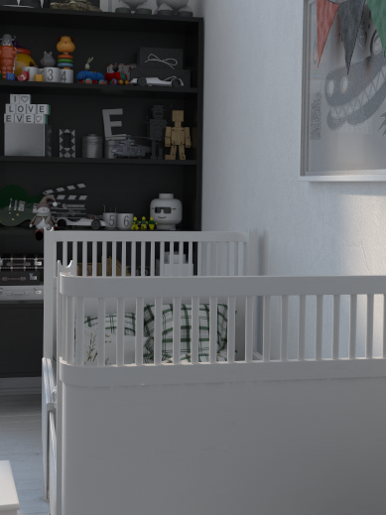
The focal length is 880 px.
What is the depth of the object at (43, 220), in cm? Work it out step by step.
Opposite edges: (51, 195), (35, 238)
Actual span ≈ 19.0 cm
Span in the image = √((51 − 35)² + (238 − 195)²) = 46 px
Depth = focal length × actual span / span in the image = 880 × 19.0 / 46 = 363.5 cm
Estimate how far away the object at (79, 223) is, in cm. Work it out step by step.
Opposite edges: (57, 223), (105, 223)
Actual span ≈ 20.9 cm
Span in the image = 105 − 57 = 48 px
Depth = focal length × actual span / span in the image = 880 × 20.9 / 48 = 383.2 cm
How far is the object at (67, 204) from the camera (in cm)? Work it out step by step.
Opposite edges: (43, 198), (87, 198)
Actual span ≈ 19.7 cm
Span in the image = 87 − 43 = 44 px
Depth = focal length × actual span / span in the image = 880 × 19.7 / 44 = 394.0 cm
